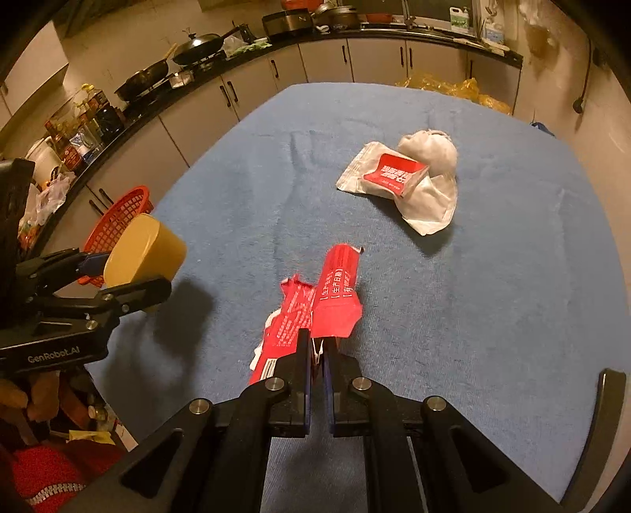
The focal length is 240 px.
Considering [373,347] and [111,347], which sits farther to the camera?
[111,347]

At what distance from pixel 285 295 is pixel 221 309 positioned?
6.0cm

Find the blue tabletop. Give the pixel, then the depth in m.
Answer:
(493,284), 0.160 m

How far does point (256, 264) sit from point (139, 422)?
0.195 meters

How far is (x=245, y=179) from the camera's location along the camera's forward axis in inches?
11.17

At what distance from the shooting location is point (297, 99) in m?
0.408

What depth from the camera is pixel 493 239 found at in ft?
0.590

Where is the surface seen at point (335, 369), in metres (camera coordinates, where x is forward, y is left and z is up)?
(0.089, -0.010, -0.038)

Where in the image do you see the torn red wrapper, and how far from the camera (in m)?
(333, 294), 0.131 m

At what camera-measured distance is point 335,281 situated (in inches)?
5.38

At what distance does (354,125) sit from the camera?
0.312m

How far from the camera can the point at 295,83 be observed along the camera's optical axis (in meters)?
1.289

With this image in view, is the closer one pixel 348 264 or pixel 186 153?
pixel 348 264

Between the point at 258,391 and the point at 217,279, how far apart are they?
0.521 feet

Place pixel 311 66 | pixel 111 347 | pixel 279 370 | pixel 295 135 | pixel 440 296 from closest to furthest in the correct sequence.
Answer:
1. pixel 279 370
2. pixel 440 296
3. pixel 111 347
4. pixel 295 135
5. pixel 311 66

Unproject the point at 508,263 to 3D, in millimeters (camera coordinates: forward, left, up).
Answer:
(166, -180, 7)

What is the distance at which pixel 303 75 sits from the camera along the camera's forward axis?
51.35 inches

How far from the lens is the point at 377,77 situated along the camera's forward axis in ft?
3.756

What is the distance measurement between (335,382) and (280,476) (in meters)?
0.112
